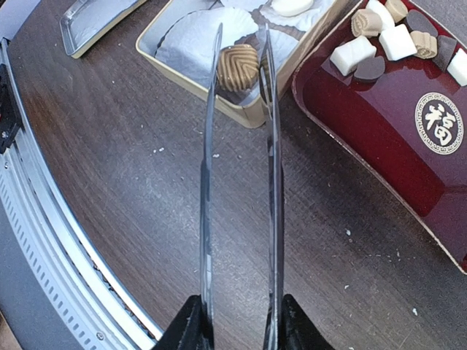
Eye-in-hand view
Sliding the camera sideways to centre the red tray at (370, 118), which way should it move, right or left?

right

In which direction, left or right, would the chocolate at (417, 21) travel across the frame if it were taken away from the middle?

right

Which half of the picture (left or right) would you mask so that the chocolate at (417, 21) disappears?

right

